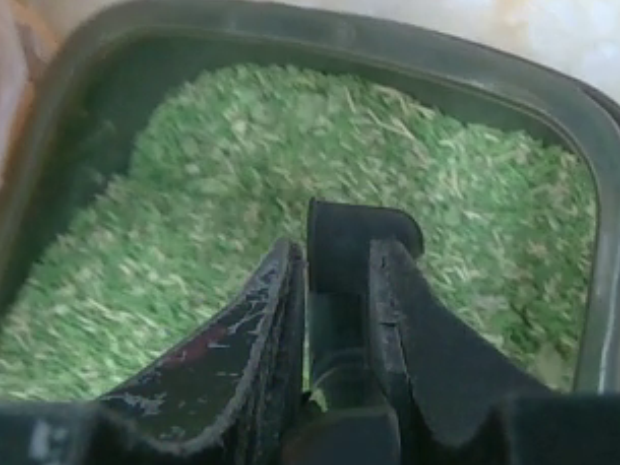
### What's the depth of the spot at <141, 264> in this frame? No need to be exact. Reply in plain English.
The camera's distance to the spot at <141, 264> comes out to 34 cm.

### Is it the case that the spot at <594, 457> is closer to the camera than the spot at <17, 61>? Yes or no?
yes

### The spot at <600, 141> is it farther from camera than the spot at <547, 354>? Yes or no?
no

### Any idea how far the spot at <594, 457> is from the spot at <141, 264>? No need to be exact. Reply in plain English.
The actual distance between the spot at <594, 457> and the spot at <141, 264> is close to 32 cm.

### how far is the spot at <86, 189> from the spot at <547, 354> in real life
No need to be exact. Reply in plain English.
A string stretched from the spot at <547, 354> to the spot at <86, 189> would measure 21 cm.

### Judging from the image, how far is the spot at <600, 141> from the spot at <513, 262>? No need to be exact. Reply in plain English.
Straight-line distance, the spot at <600, 141> to the spot at <513, 262>: 11 cm.

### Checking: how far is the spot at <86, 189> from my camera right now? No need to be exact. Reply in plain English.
The spot at <86, 189> lies at roughly 36 cm from the camera.

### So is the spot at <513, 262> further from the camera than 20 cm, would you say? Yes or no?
yes

